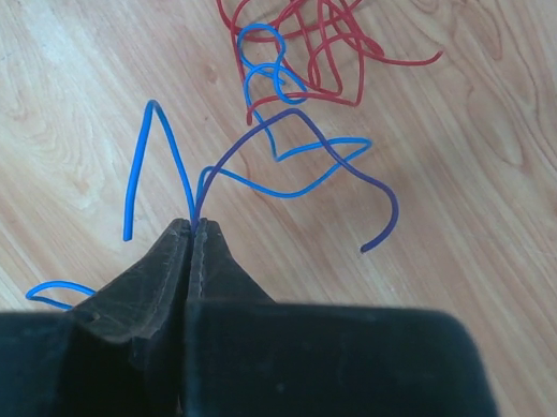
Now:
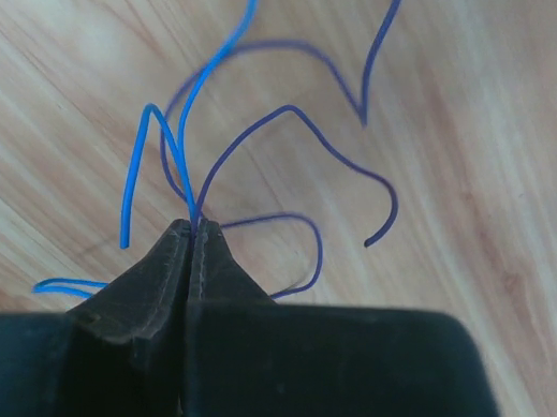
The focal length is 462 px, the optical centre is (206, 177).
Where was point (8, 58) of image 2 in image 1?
hidden
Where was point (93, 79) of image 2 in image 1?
hidden
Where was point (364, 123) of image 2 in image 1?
hidden
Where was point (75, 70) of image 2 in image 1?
hidden
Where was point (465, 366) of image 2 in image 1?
on the gripper
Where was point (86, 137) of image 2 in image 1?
hidden
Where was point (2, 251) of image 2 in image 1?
hidden
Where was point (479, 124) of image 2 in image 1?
hidden
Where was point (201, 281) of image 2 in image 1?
on the gripper
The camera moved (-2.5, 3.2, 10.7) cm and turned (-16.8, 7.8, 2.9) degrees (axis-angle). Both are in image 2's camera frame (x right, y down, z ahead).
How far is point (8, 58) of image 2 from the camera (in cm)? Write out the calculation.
Match in image 1: hidden, so can't triangulate
Depth ≈ 14.9 cm
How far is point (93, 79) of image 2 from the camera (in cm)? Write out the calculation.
Match in image 1: hidden, so can't triangulate
Depth ≈ 15.4 cm
